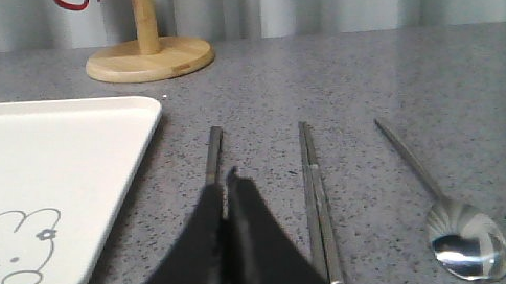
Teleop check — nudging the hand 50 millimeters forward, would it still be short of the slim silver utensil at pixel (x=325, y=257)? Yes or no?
yes
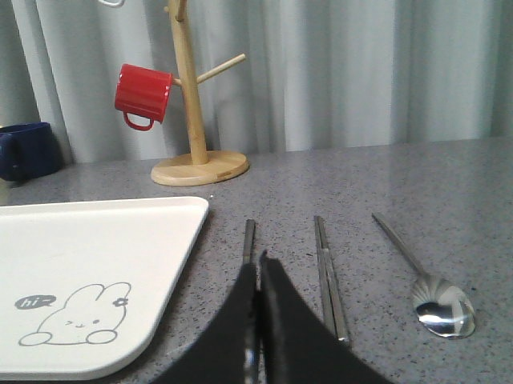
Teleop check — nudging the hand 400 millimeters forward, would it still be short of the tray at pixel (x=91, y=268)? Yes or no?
no
